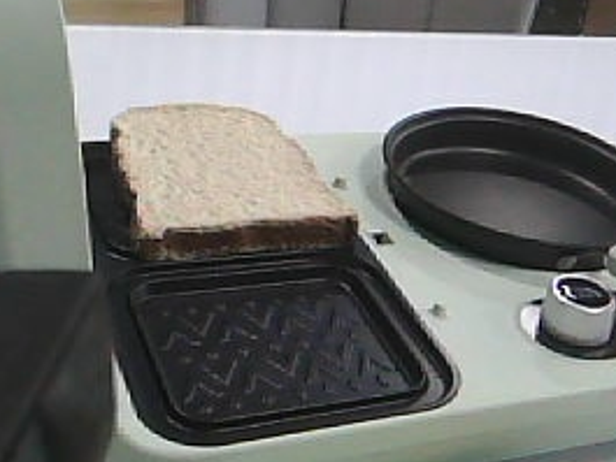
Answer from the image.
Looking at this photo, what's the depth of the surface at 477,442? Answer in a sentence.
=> The surface at 477,442 sits about 49.2 cm away.
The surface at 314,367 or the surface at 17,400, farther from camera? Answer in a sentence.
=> The surface at 314,367 is the farther one.
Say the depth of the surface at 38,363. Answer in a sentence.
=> It's about 9.4 cm away.
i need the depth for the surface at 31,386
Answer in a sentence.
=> It's roughly 9.1 cm from the lens.
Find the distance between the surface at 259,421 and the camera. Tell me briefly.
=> Estimated at 45.7 cm.
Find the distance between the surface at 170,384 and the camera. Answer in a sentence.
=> It's 47.3 cm away.
